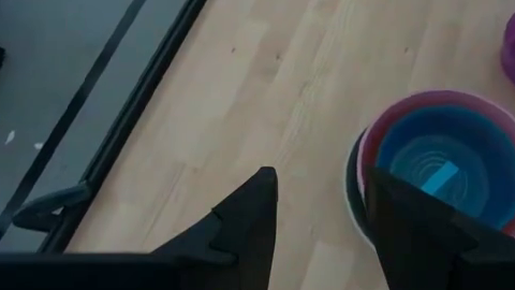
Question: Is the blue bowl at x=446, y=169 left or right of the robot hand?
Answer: right

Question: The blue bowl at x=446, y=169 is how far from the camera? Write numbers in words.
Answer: thirty-four centimetres

